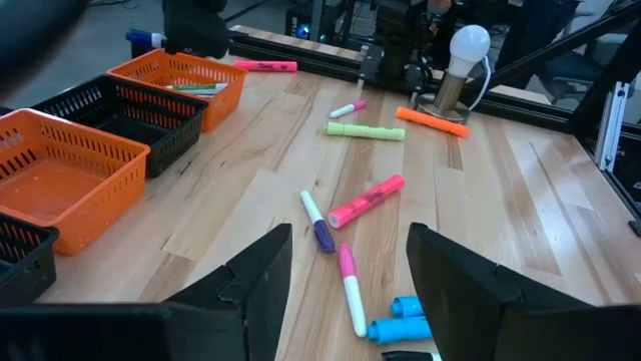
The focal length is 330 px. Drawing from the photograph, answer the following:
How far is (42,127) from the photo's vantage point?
0.33 m

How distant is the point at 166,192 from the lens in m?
0.35

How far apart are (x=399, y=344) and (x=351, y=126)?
1.023ft

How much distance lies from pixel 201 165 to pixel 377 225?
219mm

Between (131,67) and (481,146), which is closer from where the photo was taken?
(131,67)

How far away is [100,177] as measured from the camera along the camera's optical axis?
1.127 feet

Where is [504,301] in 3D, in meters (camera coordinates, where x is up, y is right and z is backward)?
(-0.022, 0.034, -0.060)

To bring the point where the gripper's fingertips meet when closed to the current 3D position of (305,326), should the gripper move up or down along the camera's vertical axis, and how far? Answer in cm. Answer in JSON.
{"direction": "down", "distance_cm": 9.6}

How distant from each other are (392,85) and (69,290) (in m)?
0.56

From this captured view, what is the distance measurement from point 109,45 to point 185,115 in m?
3.00

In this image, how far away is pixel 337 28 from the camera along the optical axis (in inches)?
107.09

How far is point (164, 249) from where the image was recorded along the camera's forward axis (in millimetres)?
297

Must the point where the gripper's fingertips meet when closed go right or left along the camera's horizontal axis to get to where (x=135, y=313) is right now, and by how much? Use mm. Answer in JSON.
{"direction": "left", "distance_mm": 30}

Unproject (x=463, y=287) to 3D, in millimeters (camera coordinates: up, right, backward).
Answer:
(-24, 32, -73)

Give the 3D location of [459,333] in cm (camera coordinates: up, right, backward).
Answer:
(-3.5, 3.2, -7.5)

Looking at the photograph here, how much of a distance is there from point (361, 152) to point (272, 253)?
15.38 inches

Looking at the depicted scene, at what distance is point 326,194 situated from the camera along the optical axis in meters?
0.38

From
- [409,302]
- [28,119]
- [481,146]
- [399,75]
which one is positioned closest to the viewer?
[409,302]

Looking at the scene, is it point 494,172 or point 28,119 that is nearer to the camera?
point 28,119

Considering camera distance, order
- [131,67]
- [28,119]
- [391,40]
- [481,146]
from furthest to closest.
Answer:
[391,40] > [481,146] > [131,67] > [28,119]

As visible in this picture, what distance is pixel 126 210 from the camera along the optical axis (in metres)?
0.32

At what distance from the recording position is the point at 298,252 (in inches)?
12.44

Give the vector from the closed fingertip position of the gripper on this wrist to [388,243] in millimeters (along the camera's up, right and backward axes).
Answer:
(-43, 58, -230)

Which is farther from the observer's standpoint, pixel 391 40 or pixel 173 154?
pixel 391 40

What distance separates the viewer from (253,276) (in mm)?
69

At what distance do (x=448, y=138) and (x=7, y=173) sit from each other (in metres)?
0.56

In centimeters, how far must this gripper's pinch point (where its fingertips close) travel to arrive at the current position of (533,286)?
5.5
